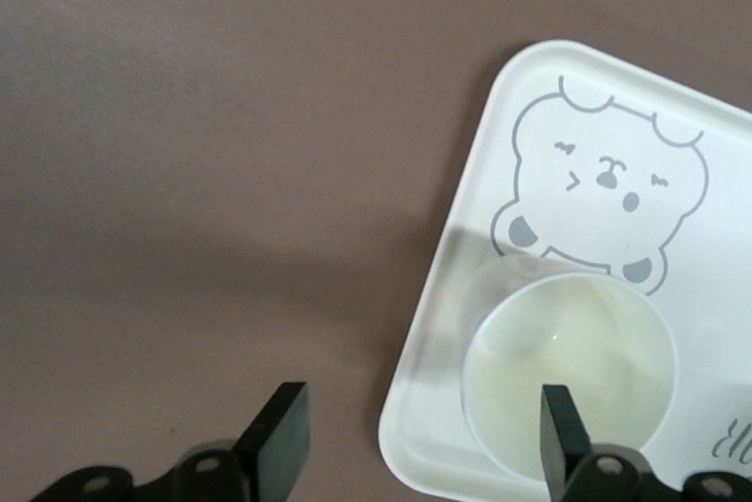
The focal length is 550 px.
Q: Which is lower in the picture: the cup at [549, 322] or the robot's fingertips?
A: the robot's fingertips
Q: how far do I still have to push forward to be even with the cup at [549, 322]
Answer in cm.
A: 10.3 cm
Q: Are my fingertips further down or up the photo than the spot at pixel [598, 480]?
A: up
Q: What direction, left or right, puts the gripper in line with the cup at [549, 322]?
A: right
